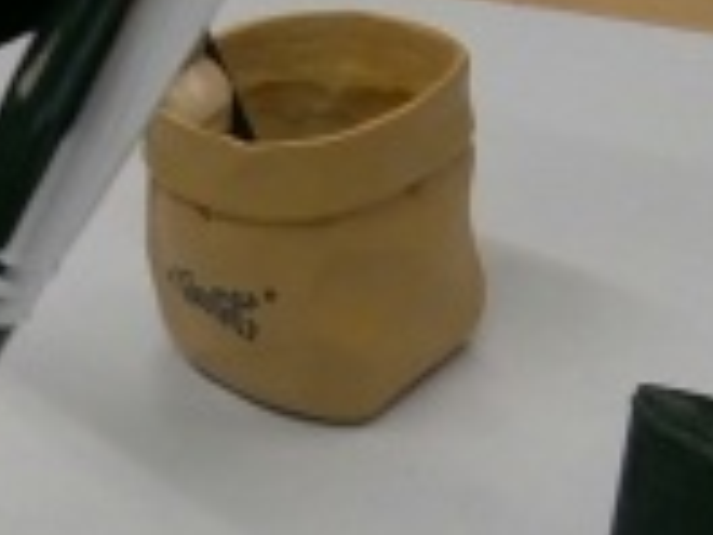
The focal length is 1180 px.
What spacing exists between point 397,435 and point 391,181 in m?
0.063

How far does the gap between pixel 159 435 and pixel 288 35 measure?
0.107 metres

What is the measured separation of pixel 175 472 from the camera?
280 mm

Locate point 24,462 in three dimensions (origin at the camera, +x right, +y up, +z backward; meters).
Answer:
(-0.085, -0.049, -0.289)

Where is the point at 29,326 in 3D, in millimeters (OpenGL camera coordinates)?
(-98, -17, -344)

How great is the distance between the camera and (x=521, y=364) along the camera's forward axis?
30.5 cm

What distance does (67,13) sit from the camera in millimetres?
105

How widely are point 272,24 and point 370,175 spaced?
0.070m

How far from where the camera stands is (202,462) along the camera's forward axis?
28.3cm

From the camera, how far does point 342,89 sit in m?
0.310

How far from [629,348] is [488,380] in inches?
1.38

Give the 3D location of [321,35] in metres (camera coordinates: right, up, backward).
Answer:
(-0.010, 0.058, -0.309)

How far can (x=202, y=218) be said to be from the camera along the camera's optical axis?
0.274 meters

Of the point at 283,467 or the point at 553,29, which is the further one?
the point at 553,29

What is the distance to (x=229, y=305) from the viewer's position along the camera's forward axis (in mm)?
281

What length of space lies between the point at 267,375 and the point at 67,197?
0.176m

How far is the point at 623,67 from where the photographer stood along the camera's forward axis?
17.47 inches

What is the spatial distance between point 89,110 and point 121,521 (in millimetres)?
178

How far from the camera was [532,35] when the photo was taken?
1.577ft
